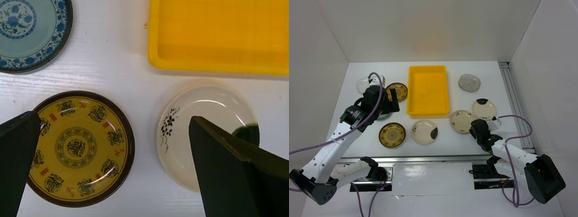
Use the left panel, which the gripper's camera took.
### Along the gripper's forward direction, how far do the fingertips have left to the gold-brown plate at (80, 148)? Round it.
9 centimeters

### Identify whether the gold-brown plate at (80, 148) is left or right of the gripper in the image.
left

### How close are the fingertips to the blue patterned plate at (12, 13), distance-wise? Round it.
29 centimeters

